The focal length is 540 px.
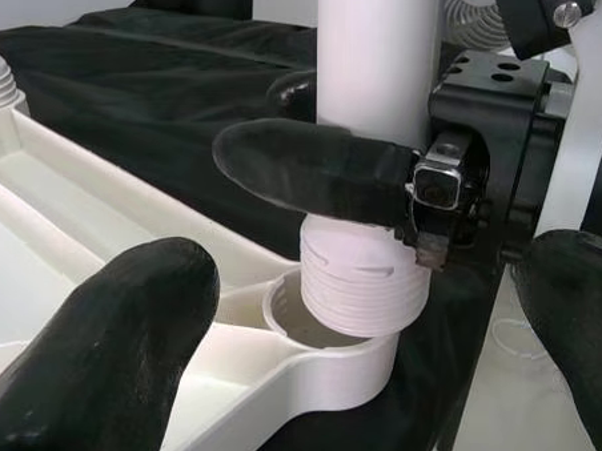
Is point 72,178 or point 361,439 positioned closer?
point 361,439

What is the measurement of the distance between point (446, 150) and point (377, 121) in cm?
2.6

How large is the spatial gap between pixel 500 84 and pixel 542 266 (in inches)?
2.72

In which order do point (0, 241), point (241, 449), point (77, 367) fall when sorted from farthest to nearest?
point (0, 241) > point (241, 449) > point (77, 367)

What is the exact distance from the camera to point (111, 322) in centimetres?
6.8

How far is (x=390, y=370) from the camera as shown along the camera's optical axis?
23.9 cm

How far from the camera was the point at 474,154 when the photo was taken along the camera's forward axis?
5.56 inches

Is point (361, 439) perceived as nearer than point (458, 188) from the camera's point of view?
No

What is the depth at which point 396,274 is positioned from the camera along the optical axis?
18.7 cm

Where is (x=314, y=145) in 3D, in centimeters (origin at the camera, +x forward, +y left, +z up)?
(14.8, -0.4, 2.2)

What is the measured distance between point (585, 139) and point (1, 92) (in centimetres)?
37.6

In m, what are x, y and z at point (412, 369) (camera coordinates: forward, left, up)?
(0.246, -0.051, -0.066)

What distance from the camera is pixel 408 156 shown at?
0.14 m

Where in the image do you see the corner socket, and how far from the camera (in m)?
(332, 362), 0.212 m

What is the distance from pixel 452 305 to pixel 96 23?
0.68m

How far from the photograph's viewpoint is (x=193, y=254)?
9.2 centimetres

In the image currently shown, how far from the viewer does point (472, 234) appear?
0.485 ft

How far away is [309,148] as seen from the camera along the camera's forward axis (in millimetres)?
149
